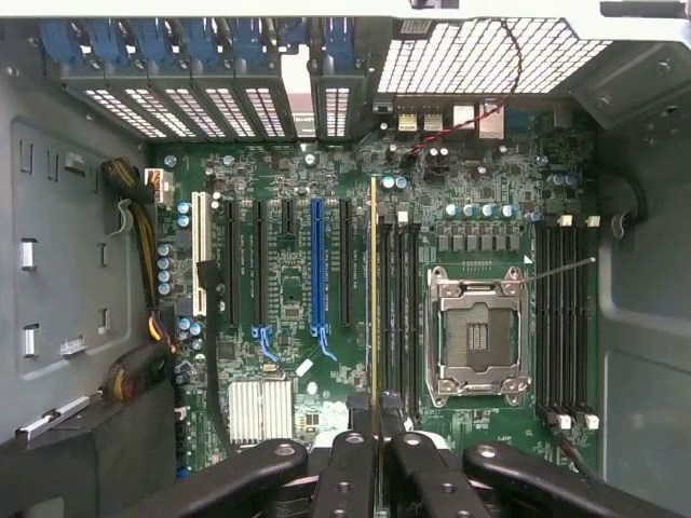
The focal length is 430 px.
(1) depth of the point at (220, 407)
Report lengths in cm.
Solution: 30.8 centimetres
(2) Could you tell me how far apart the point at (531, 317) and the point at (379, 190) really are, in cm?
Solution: 14.7 centimetres
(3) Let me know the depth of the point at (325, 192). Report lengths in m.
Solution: 0.309 metres
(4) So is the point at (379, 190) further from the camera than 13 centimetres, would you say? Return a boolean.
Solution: True
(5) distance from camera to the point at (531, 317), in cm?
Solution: 31.4 centimetres
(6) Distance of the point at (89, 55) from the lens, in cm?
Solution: 19.3 centimetres
